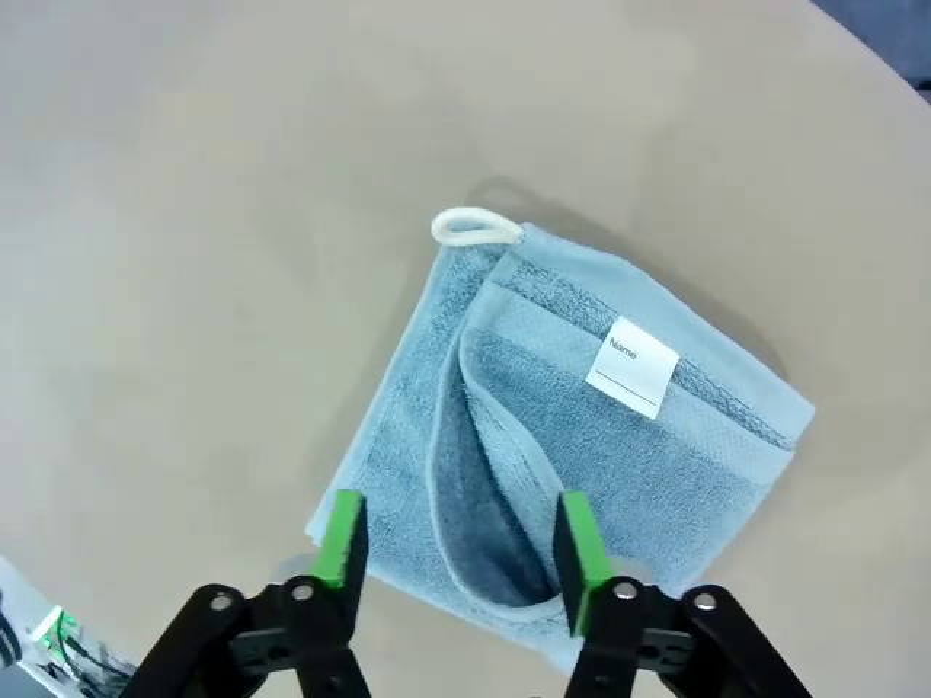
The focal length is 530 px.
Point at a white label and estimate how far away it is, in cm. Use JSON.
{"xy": [632, 367], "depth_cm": 19.5}
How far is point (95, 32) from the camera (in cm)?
19.6
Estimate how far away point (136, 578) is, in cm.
29.0
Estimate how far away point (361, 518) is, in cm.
13.6
